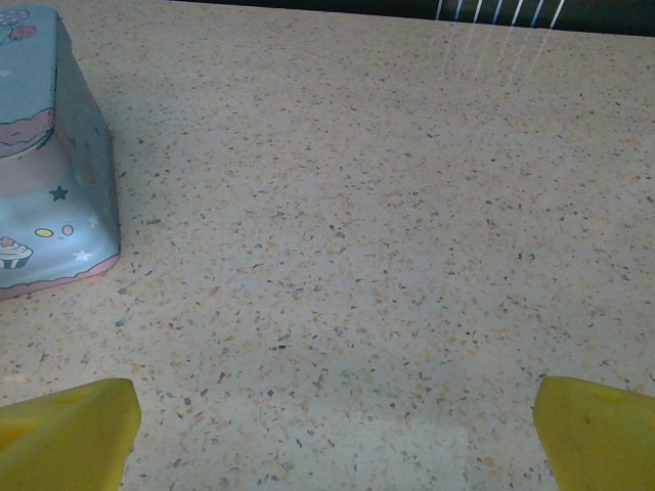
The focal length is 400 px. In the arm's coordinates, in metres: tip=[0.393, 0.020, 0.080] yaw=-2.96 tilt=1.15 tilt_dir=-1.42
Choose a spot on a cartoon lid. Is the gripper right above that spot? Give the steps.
Cartoon lid: at (28, 28)
Where the gripper would land: (326, 464)
Offset right in the picture ≈ -0.145 m
Offset up in the picture ≈ 0.171 m
Picture right, in the arm's axes = (cos(yaw), sin(yaw)) = (cos(-2.96), sin(-2.96)) = (-0.984, -0.181)
Picture up, in the arm's axes = (-sin(yaw), cos(yaw)) = (0.181, -0.984)
Move = offset right * picture right + offset up * picture up = -0.145 * (-0.984, -0.181) + 0.171 * (0.181, -0.984) = (0.174, -0.142) m
Target = tip + move = (0.393, 0.020) + (0.174, -0.142) = (0.567, -0.122) m
Length of the move = sqrt(0.174^2 + (-0.142)^2) = 0.225 m
Lined up (within 0.02 m)? 0.225 >= 0.02, so no
